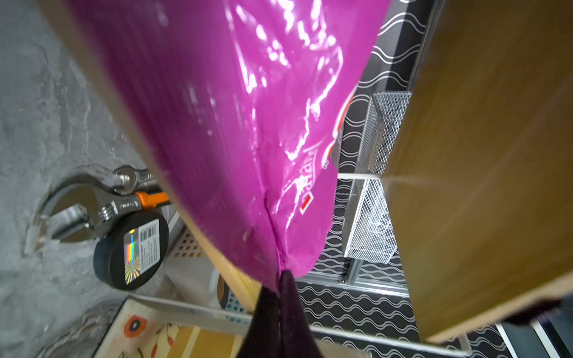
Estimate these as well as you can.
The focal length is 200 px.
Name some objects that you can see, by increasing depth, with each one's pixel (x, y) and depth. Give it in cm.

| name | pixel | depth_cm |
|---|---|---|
| black tape roll | [135, 246] | 22.7 |
| white perforated basket | [188, 266] | 27.7 |
| white wire mesh basket | [368, 235] | 44.6 |

